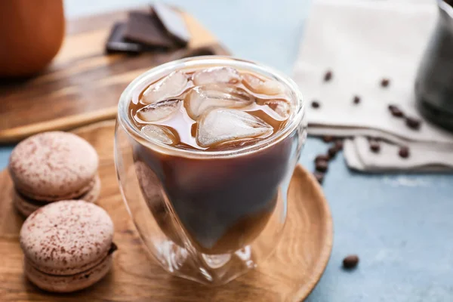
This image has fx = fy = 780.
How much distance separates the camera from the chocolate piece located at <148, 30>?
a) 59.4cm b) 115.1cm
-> a)
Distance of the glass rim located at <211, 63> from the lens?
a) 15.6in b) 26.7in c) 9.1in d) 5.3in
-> a)
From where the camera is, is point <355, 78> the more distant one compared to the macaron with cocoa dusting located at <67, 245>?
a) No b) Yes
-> b)
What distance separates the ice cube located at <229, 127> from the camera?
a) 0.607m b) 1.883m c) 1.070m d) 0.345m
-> d)
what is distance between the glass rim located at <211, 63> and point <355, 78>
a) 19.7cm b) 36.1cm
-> a)
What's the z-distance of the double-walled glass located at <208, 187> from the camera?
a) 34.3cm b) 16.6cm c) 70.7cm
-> a)
